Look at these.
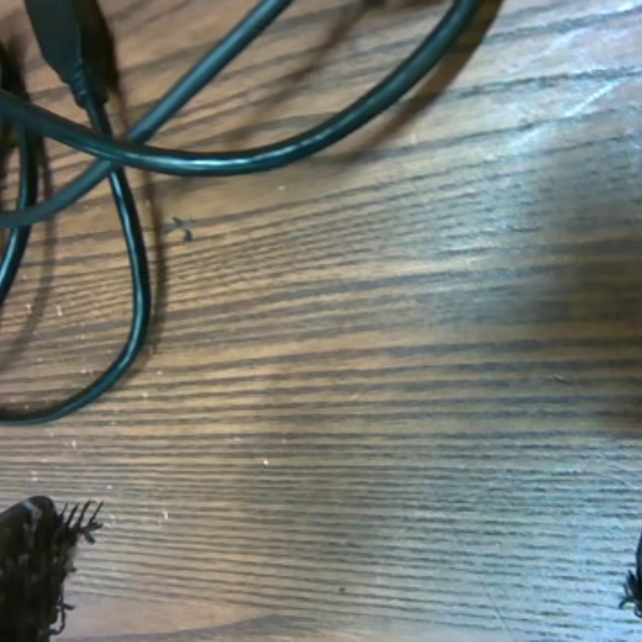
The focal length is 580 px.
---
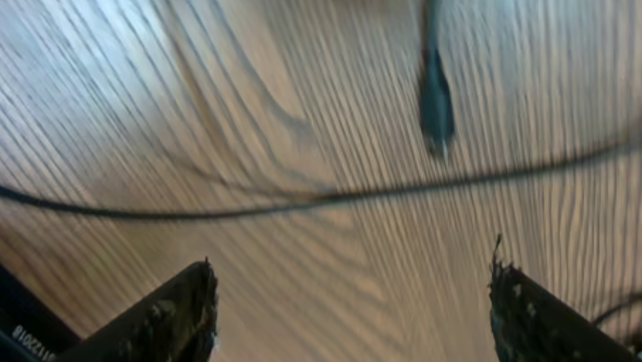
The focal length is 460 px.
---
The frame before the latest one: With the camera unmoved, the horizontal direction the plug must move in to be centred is right.
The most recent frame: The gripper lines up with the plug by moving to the right.
